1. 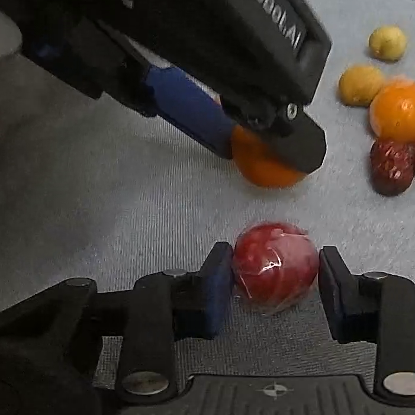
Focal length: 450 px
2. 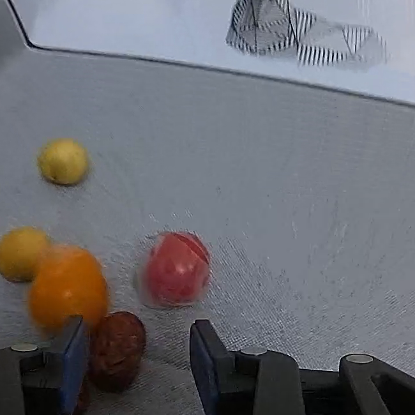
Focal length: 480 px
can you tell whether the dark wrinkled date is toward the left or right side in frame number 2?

Left

